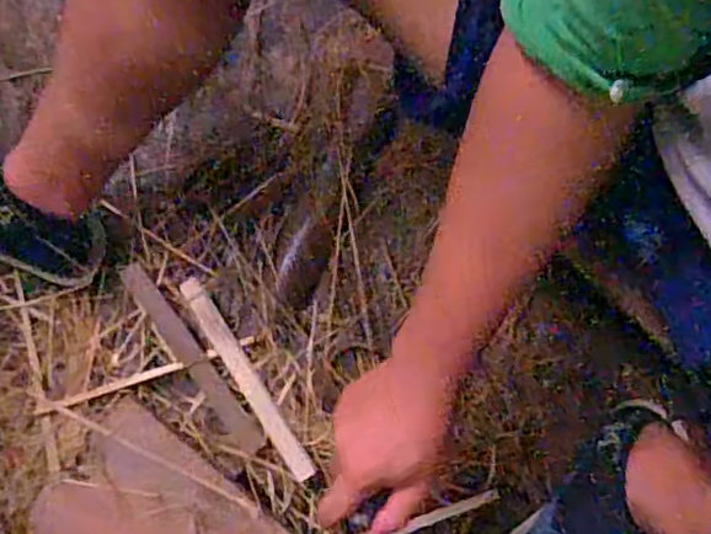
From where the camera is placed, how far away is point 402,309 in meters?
0.70

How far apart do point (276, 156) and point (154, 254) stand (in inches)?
6.17

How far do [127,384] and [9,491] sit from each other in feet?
0.47

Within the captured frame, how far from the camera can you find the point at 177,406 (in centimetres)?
67.4

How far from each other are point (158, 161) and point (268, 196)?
0.12 meters

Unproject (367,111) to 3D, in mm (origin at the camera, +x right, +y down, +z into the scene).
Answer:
(12, -159, 727)

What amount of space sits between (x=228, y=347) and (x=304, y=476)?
139 millimetres

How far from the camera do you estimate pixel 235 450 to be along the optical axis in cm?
64.6

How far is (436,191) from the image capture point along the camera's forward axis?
28.06 inches

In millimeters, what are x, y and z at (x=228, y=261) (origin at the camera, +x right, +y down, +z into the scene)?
(-126, -5, 703)

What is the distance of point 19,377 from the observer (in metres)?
0.69

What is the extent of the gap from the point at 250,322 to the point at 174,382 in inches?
3.57

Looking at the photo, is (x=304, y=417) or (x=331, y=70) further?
(x=331, y=70)

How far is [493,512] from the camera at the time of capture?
2.084 feet

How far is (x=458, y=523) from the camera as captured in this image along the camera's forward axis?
635 millimetres

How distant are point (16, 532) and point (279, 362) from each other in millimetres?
288

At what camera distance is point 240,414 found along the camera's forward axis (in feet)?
2.16

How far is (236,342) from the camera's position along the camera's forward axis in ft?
2.21

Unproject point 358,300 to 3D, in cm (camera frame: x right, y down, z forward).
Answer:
(0.3, 3.3, 69.7)

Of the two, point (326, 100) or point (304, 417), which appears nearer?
point (304, 417)
